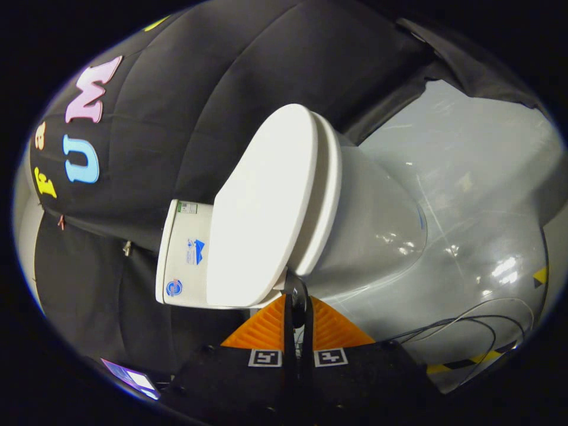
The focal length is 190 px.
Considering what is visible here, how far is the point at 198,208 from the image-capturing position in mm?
600

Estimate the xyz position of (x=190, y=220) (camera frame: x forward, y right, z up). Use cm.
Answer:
(56.0, -29.5, -2.6)

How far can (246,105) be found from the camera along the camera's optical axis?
521 millimetres

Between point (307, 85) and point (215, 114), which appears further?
point (215, 114)

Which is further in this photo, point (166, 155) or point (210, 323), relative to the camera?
point (210, 323)

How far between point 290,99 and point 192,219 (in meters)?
0.534

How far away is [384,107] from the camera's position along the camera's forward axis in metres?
0.516

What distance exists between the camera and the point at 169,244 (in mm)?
482

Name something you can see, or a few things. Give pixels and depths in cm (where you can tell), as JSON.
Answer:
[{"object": "white bowl", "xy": [382, 236]}, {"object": "cloth wall", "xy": [169, 118], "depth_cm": 50.3}, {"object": "tank", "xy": [181, 254], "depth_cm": 48.1}, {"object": "seat", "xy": [329, 189]}, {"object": "glossy grey floor", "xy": [477, 177]}, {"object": "small lit screen", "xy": [131, 376]}]

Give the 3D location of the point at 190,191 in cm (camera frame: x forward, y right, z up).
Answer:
(87.0, -46.0, 12.1)

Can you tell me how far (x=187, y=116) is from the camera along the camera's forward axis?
51.4 centimetres

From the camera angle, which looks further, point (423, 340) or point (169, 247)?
point (169, 247)

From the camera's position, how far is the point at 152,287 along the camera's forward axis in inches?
38.72

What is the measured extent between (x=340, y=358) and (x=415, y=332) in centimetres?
39.8

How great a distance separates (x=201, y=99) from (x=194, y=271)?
0.591 meters

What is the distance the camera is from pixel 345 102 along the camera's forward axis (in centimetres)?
52.9

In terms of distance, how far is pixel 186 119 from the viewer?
1.727ft

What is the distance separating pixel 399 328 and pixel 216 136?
2.812 feet
